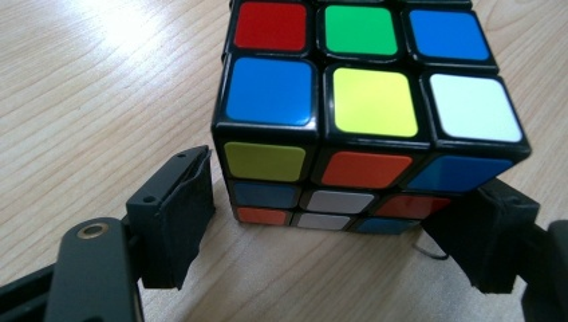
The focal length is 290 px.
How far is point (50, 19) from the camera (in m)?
0.149
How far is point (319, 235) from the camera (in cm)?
10.0
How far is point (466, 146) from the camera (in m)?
0.049
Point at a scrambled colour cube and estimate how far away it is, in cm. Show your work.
Location: (362, 114)
Edges: (213, 117), (517, 117)
Span in the image = 517 - 213 = 304 px
Physical span ≈ 5.4 cm
Depth = focal length · physical span / span in the image = 290 · 5.4 / 304 = 5.2 cm
